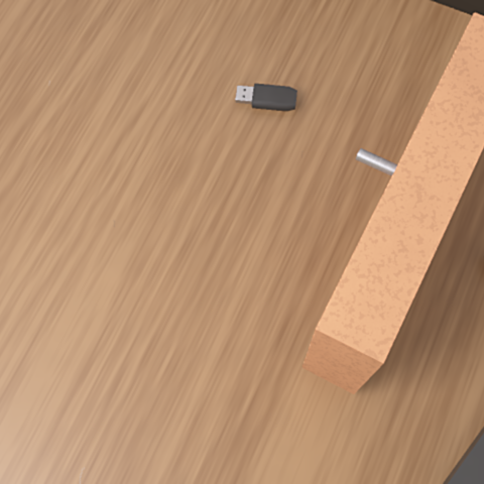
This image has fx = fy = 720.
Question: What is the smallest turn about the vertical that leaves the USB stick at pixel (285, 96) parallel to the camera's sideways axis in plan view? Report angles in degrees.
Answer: 7 deg

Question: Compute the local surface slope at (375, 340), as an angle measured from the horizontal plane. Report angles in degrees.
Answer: 0 deg

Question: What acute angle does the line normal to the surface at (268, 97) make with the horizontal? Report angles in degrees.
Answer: 89 deg

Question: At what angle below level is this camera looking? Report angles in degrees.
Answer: 71 deg

